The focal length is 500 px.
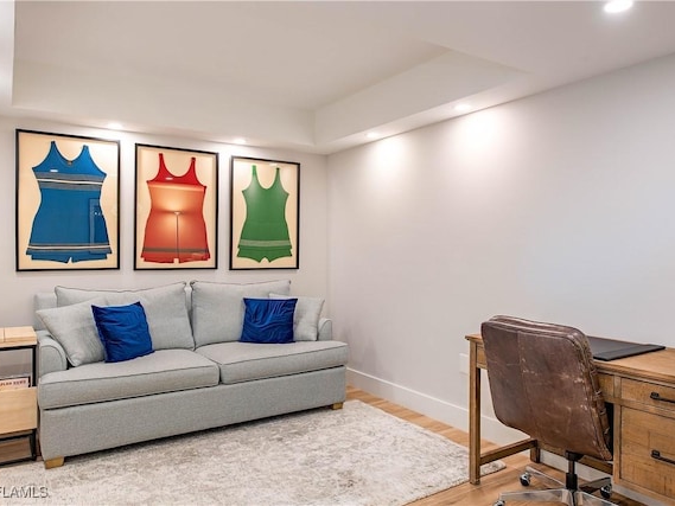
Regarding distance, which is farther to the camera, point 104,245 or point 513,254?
point 104,245

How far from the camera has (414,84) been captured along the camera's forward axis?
3630 mm

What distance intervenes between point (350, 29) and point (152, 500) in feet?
9.14

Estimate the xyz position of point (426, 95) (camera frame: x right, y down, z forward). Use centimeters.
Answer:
(62, -111, 352)

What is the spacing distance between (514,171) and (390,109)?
1097mm

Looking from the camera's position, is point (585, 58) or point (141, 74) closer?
point (585, 58)

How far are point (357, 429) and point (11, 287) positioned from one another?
272 cm

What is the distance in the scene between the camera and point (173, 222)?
435cm

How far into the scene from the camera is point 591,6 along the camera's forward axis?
6.75 feet

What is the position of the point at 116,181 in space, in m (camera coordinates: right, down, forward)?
(-1.78, -0.57, 4.09)

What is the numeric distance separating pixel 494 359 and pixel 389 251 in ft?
6.48

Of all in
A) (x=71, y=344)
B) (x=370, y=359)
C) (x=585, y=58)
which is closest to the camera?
(x=585, y=58)

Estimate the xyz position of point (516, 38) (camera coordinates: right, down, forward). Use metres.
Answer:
(0.85, -1.02, 2.38)

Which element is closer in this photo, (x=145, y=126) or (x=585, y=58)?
(x=585, y=58)

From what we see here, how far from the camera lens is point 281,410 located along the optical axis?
147 inches

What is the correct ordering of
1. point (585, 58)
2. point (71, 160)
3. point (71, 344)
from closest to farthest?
point (585, 58), point (71, 344), point (71, 160)

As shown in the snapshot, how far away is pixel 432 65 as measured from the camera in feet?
11.4

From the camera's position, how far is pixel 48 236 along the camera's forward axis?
3823 millimetres

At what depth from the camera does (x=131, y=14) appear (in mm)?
2794

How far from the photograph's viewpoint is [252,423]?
3.71 meters

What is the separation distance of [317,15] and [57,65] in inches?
82.2

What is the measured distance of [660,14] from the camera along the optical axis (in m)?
2.11

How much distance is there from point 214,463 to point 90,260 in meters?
1.97
